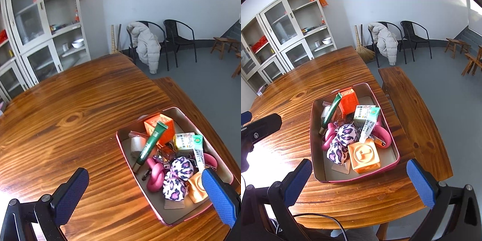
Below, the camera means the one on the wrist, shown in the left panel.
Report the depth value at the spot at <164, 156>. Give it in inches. 10.5 in
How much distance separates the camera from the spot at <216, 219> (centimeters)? 18.4 cm
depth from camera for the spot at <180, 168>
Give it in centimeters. 22.5 cm
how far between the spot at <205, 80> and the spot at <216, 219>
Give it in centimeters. 197.7 cm
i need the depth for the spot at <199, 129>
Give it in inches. 27.0 in
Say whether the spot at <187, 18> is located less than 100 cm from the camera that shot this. no
